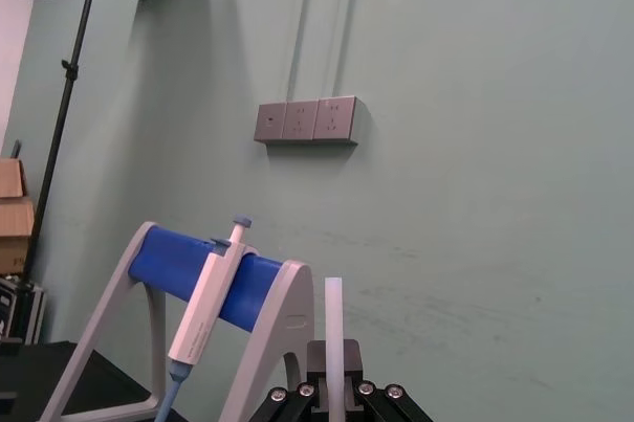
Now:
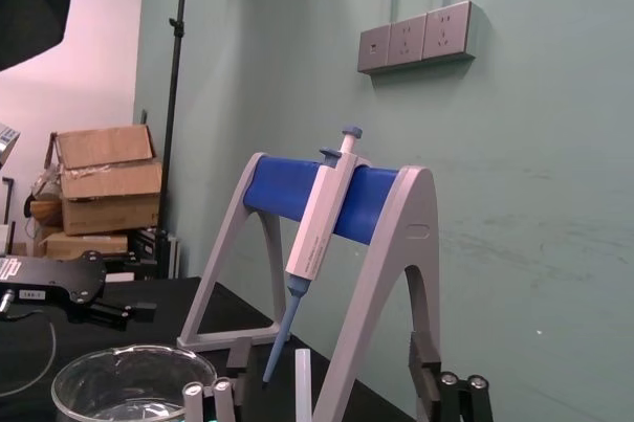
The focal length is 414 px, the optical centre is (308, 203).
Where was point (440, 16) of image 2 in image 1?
[330, 104]
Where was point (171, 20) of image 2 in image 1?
[64, 62]
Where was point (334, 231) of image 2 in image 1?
[219, 316]
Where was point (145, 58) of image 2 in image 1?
[26, 85]
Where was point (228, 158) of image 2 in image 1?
[114, 206]
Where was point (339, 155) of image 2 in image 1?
[228, 244]
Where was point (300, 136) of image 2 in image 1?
[193, 193]
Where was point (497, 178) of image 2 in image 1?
[372, 253]
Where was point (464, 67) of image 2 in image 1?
[349, 151]
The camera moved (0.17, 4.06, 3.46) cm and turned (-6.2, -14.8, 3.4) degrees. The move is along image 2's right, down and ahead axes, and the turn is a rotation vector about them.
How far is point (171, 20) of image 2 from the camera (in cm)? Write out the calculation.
Match in image 1: (64, 62)
Lens distortion: small
Without the rotation = (64, 62) rotated by (6.2, 14.8, -3.4) degrees = (177, 40)
Parallax in y = 40 - 20 = 20 px
Pixels from centre = 40 - 203 = -163 px
Depth = (focal length × move down - pixels from centre × move ahead) / parallax = (414 × 4.06 - (-163) × 3.46) / 20 = (1680.84 - (-563.98)) / 20 = 2244.82 / 20 = 112.2 cm
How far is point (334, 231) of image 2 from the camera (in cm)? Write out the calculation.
Match in image 1: (219, 316)
Lens distortion: small
Without the rotation = (219, 316) rotated by (6.2, 14.8, -3.4) degrees = (333, 269)
Parallax in y = 269 - 231 = 38 px
Pixels from centre = 269 - 203 = 66 px
Depth = (focal length × move down - pixels from centre × move ahead) / parallax = (414 × 4.06 - 66 × 3.46) / 38 = (1680.84 - 228.36) / 38 = 1452.48 / 38 = 38.2 cm
